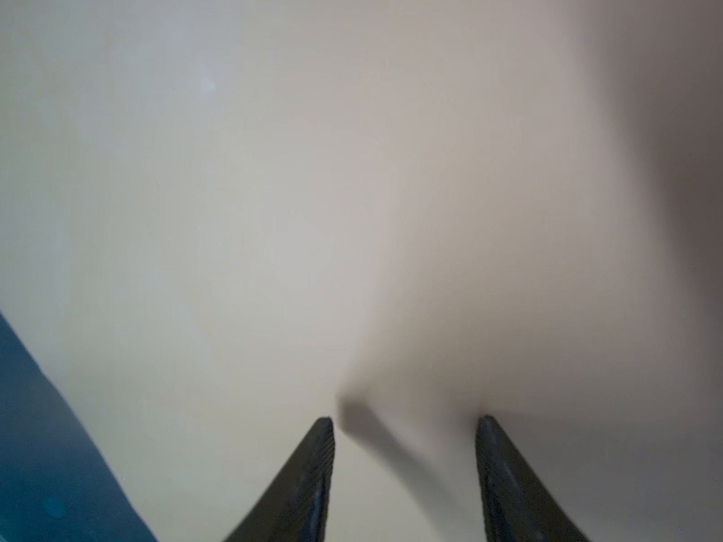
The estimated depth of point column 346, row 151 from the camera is 82 millimeters.
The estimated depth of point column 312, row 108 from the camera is 81 millimeters.
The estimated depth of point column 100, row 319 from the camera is 122 millimeters.
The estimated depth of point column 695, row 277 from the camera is 70 millimeters.
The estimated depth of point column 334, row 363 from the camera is 102 millimeters.
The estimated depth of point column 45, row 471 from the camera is 153 millimeters.
